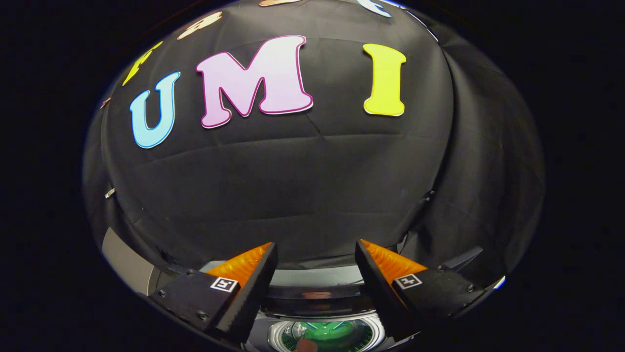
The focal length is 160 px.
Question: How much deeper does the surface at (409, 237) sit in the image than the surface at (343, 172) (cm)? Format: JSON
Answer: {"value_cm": 25.6}

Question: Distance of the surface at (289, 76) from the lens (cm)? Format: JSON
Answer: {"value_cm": 35.1}

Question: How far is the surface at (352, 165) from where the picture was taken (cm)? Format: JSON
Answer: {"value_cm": 52.0}

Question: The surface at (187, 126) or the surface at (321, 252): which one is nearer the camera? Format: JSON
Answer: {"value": "surface at (187, 126)"}

